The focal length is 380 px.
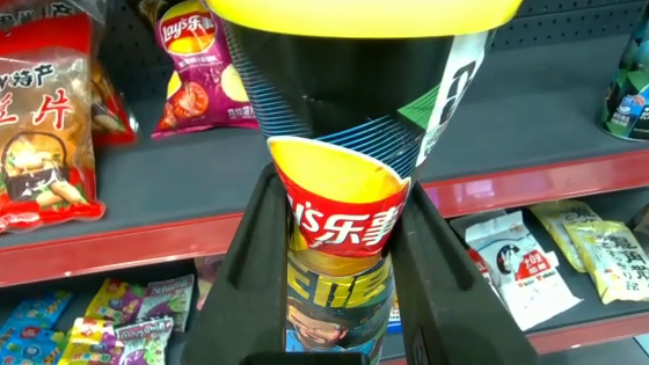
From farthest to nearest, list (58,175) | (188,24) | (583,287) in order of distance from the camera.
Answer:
(583,287) > (188,24) > (58,175)

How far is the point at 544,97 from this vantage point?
0.522 metres

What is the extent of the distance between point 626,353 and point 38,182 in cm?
142.1

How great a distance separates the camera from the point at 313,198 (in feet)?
0.266

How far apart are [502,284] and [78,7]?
826 mm

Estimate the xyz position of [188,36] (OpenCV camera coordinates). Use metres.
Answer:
(-0.169, -0.181, 0.464)

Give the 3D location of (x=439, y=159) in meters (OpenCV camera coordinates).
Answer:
(0.128, -0.025, 0.428)

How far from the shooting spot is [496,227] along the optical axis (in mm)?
816

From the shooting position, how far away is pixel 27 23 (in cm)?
44.2

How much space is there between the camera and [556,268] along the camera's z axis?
80.5 centimetres

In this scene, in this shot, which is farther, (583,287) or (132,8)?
(583,287)

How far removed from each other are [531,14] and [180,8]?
21.50 inches

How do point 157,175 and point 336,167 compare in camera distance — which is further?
point 157,175

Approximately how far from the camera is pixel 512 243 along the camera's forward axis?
2.586ft

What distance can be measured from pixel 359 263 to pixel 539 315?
29.83 inches

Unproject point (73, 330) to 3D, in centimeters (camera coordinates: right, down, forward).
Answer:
(-49.5, 29.3, 71.2)

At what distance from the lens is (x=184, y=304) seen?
0.749 metres

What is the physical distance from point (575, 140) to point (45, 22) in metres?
0.641

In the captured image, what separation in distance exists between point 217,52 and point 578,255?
813mm

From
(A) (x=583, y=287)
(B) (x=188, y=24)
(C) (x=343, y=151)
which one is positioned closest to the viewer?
(C) (x=343, y=151)

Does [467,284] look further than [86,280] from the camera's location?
No

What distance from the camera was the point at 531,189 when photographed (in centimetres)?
41.1

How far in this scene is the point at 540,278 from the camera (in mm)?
747
